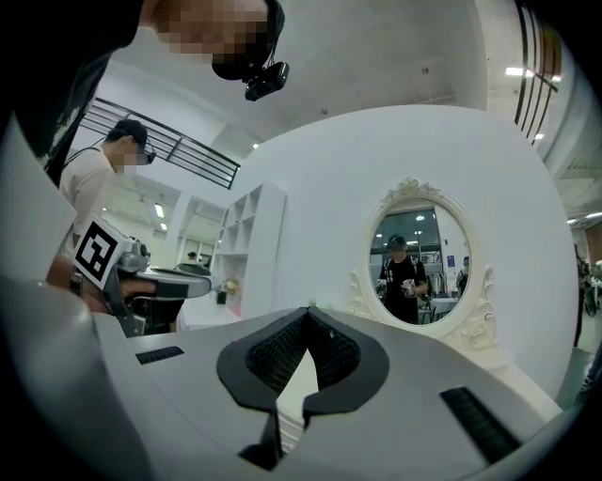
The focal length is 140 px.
the surface at [293, 243] z-depth - 106.7 cm
the surface at [397, 161] z-depth - 67.4 cm
the surface at [268, 221] z-depth - 115.7 cm
the surface at [395, 130] z-depth - 72.3 cm
the surface at [378, 261] z-depth - 62.9 cm
the surface at [388, 271] z-depth - 59.3 cm
depth of the surface at [261, 260] - 106.4 cm
